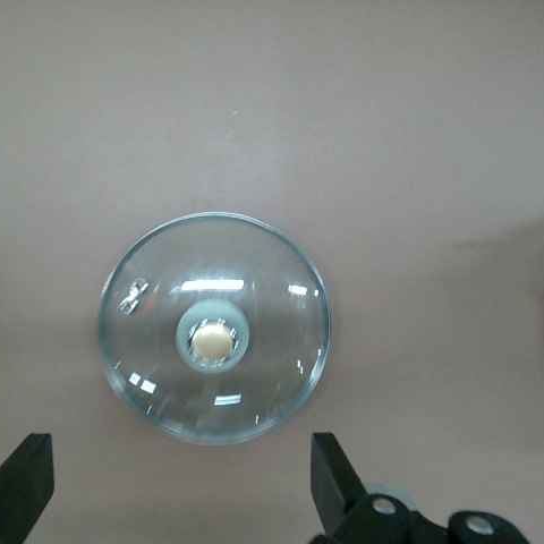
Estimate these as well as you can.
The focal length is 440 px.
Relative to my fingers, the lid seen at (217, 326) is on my right.
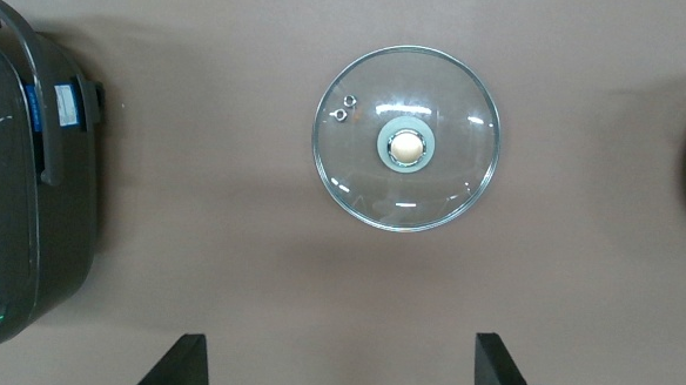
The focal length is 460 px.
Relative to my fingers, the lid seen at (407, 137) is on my right.
